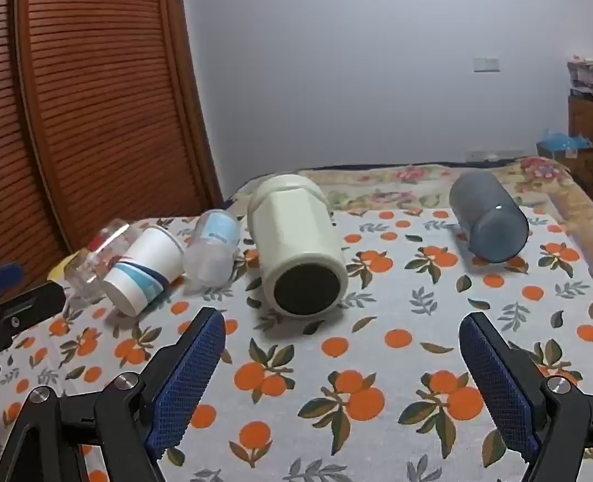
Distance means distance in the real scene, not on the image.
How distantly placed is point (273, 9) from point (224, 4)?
38.2 cm

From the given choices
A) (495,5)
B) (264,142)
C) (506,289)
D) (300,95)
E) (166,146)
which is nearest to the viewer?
(506,289)

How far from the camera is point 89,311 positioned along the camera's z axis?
34.8 centimetres

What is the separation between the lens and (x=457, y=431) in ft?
0.531

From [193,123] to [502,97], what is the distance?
1790 millimetres

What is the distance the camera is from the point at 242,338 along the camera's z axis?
27.8 cm

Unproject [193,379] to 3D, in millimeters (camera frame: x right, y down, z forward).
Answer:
(-29, 39, 87)

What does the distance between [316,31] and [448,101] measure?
945 millimetres

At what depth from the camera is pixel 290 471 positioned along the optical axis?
16.6 cm

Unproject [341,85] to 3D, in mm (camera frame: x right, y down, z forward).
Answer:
(269, -987, 1986)

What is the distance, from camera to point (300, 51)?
194.5cm

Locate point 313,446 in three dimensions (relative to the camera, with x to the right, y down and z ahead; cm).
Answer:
(0.6, 12.4, 17.9)

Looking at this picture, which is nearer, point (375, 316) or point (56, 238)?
point (375, 316)

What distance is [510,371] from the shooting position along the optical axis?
0.068 meters

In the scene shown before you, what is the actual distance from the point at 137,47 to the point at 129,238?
0.988 meters

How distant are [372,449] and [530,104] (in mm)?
2262

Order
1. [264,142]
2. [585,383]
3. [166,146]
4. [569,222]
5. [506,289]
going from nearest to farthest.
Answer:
[585,383]
[506,289]
[569,222]
[166,146]
[264,142]

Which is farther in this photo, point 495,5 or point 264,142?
point 264,142

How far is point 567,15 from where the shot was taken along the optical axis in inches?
48.68

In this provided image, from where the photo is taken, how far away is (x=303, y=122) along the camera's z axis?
7.182 ft

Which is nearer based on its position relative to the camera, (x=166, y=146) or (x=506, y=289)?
(x=506, y=289)

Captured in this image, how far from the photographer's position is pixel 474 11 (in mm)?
1479

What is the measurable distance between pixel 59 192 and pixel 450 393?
3.227 ft
